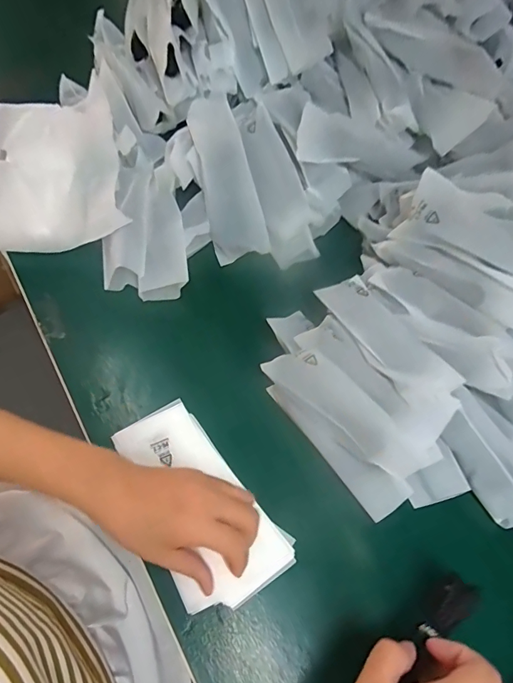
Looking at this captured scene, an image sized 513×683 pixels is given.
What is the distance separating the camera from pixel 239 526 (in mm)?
300

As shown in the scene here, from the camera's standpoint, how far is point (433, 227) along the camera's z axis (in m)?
0.43

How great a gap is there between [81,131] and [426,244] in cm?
39.3

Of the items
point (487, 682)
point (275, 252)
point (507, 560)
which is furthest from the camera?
point (275, 252)

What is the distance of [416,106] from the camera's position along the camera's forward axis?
1.697 ft

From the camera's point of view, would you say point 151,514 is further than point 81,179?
No

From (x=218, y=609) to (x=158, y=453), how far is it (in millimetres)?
145

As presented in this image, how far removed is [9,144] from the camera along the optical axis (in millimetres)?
516

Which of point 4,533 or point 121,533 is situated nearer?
point 121,533

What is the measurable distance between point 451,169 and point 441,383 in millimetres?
275

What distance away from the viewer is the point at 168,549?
28.7cm

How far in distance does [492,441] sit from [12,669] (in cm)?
41.9

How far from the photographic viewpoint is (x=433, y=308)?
1.421 feet

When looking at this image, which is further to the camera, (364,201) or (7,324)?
(7,324)

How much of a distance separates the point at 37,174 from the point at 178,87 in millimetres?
185

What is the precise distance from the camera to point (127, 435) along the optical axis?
37.1 cm

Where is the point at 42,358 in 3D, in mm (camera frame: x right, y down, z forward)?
(-649, 67, 1250)

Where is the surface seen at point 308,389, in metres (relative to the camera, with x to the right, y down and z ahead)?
(0.044, 0.049, 0.383)

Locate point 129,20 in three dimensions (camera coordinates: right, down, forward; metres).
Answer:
(-0.159, -0.371, 0.604)

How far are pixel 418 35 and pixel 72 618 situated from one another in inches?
25.18

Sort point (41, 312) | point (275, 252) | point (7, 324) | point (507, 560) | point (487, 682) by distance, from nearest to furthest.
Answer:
point (487, 682) → point (507, 560) → point (41, 312) → point (275, 252) → point (7, 324)

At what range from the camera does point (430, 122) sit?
0.52m

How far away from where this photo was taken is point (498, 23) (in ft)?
2.04
